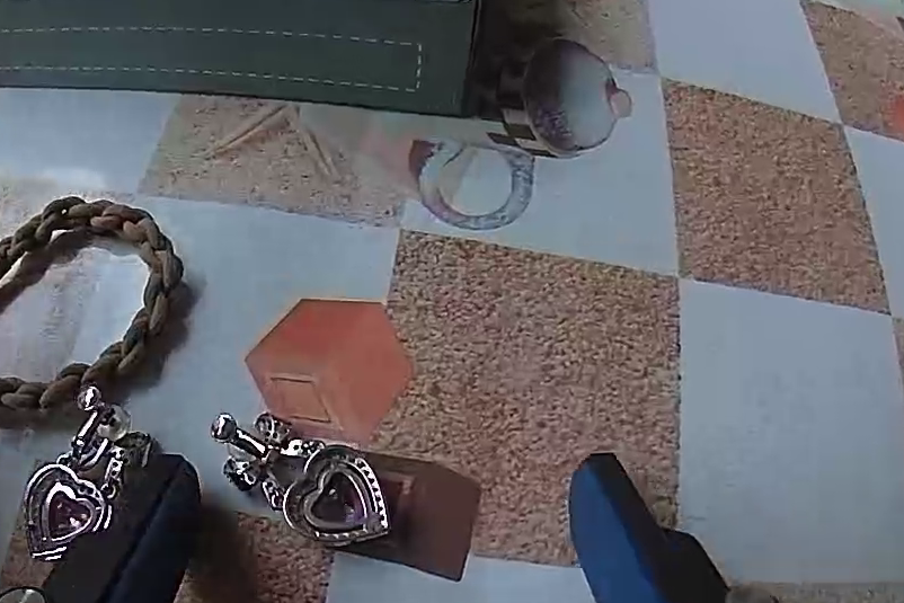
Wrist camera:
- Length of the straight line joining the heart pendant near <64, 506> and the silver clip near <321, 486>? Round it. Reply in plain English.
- The distance separating the heart pendant near <64, 506> and the silver clip near <321, 486> is roughly 5 cm.
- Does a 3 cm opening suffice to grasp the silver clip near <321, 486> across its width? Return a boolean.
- true
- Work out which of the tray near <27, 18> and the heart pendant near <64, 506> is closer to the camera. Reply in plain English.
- Between the tray near <27, 18> and the heart pendant near <64, 506>, the one that comes first in depth is the heart pendant.
